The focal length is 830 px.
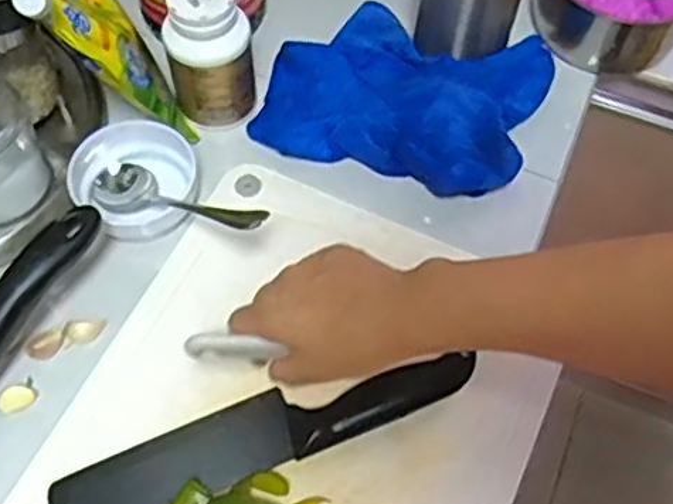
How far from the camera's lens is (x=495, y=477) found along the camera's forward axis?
1.745 ft

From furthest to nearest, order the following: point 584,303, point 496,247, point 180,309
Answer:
point 496,247, point 180,309, point 584,303

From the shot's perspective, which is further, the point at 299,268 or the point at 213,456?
the point at 213,456

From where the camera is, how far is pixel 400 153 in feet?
2.048

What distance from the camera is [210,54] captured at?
0.592 meters

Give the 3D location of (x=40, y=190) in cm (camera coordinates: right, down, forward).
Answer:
(-21.0, -4.4, 59.5)

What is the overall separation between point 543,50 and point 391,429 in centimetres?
33.1

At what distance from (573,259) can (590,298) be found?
0.020m

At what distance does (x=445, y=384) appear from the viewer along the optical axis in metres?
0.531

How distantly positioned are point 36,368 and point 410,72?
35.8cm

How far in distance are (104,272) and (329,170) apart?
0.610ft

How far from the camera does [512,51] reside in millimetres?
657

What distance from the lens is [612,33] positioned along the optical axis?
2.121 ft

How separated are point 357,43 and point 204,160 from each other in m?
0.159

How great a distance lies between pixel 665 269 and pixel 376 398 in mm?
229

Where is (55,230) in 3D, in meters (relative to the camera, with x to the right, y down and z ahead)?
(-0.177, -0.014, 0.530)

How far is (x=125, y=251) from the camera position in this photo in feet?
2.019

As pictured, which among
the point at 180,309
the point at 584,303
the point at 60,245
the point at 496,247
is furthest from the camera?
the point at 496,247

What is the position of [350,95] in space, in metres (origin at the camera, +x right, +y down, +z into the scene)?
(0.012, -0.125, 0.659)

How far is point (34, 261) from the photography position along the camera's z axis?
1.709 ft

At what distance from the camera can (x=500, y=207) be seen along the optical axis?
645mm

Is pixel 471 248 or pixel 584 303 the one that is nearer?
pixel 584 303

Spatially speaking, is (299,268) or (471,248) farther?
(471,248)
